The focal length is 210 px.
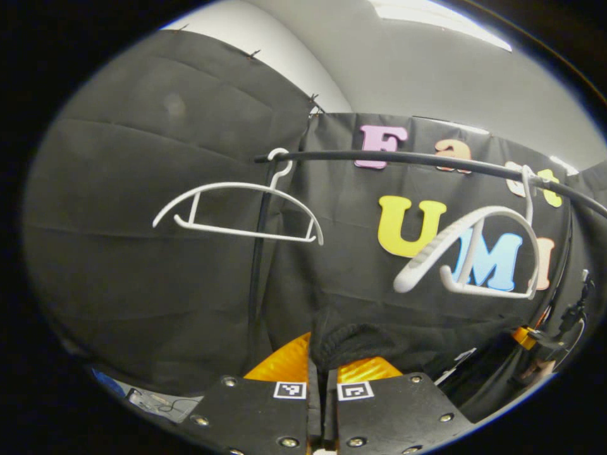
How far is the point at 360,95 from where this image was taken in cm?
211.6

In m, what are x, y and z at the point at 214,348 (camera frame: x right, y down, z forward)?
(-0.484, 0.706, 0.794)

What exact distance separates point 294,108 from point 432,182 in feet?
3.108

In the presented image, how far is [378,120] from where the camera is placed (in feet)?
3.339

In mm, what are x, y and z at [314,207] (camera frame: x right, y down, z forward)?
(57, -118, 1047)

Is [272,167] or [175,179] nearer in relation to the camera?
[272,167]

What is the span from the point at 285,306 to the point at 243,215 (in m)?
0.570

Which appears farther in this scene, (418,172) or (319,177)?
(319,177)

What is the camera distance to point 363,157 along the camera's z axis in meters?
0.279

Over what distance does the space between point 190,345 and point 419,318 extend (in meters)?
1.087

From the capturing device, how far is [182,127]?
1.907ft

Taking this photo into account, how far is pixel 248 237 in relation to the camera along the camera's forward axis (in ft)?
3.166

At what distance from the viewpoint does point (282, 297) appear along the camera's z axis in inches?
39.87

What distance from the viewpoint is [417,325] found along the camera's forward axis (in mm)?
698

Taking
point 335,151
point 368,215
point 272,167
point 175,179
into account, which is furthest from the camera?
point 368,215

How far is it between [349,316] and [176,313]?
2.611ft

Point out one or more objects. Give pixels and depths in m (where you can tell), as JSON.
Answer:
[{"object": "black garment", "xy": [358, 341]}, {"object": "dark rail", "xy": [422, 159], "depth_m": 0.228}]

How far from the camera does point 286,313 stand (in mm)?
980
